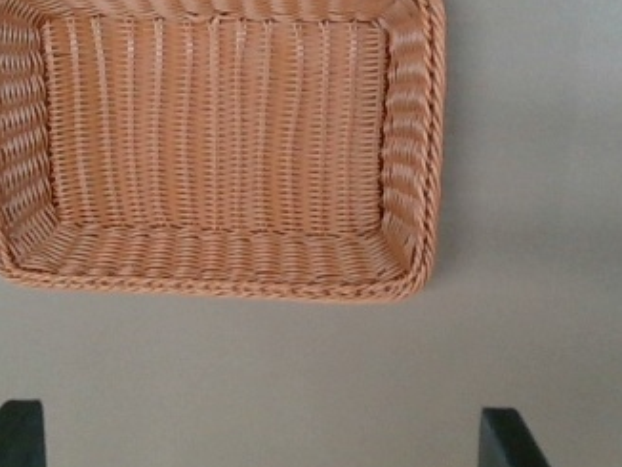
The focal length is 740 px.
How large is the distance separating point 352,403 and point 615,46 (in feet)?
1.21

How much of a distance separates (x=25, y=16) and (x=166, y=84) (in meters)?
0.12

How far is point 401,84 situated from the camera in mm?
560

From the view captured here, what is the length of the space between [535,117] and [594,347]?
0.676ft

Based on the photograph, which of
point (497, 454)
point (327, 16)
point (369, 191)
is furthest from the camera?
point (369, 191)

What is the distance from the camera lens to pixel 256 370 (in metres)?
0.65

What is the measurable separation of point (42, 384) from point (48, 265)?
0.14m

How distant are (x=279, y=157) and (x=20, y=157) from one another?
0.20m

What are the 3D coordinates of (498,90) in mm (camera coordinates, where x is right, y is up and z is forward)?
(149, 114, 578)

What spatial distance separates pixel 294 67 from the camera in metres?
0.58

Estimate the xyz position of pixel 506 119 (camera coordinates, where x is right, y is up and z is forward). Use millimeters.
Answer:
(156, 92, 584)

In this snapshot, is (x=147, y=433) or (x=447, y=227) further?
(x=147, y=433)

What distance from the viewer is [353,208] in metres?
0.61

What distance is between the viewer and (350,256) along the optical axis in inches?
23.59

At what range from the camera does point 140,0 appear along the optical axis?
0.54 m

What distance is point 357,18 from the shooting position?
55.9cm

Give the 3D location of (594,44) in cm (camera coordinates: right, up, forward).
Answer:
(22.2, 14.8, 56.7)

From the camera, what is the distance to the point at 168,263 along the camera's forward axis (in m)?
0.59

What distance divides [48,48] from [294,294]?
0.904ft

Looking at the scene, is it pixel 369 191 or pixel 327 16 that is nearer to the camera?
pixel 327 16

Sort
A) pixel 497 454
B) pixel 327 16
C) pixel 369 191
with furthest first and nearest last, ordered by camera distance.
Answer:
pixel 369 191
pixel 327 16
pixel 497 454

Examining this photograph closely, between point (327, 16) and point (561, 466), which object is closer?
point (327, 16)

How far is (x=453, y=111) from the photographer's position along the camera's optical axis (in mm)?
584
